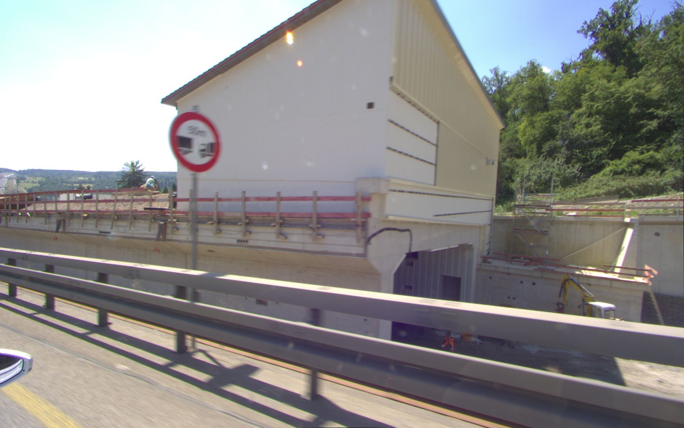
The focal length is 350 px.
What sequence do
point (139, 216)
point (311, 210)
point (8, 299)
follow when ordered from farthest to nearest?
point (139, 216) → point (311, 210) → point (8, 299)

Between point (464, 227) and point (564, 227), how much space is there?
1247 cm

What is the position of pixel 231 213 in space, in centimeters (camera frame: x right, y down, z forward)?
(-415, -24, 1307)

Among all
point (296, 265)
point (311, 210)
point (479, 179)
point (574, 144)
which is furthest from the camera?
point (574, 144)

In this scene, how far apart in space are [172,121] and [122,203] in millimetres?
20376

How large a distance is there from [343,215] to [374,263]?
1.70 metres

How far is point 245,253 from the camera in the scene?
13552 millimetres

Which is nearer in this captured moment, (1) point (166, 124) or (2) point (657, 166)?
(1) point (166, 124)

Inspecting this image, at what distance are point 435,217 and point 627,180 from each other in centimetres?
4861

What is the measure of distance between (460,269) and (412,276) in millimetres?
3929

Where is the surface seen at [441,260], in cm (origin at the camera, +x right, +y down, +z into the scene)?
(770, 298, 2717)

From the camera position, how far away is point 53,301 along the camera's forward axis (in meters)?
6.29

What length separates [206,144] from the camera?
4443 millimetres

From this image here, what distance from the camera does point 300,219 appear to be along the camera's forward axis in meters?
11.6

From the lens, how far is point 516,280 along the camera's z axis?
25.9 m

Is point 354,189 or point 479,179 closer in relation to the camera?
point 354,189

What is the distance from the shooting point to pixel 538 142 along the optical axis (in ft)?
220

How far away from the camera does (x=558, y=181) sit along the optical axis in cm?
5186

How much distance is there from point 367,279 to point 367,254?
151cm

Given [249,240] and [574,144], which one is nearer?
[249,240]

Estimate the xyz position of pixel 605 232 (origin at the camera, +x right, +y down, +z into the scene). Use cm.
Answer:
(2056, 92, 2732)

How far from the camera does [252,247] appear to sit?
41.9 feet

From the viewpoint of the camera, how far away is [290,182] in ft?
40.9
